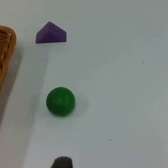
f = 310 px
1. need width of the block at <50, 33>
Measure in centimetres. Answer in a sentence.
The block at <50, 33> is approximately 3.8 cm in width.
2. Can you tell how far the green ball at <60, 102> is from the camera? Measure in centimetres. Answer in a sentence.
The green ball at <60, 102> sits 44.7 cm from the camera.
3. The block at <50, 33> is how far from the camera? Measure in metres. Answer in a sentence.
Looking through the camera, the block at <50, 33> is about 0.573 m away.
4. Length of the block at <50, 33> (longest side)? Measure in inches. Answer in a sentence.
Based on the photo, the length of the block at <50, 33> is estimated at 2.2 in.
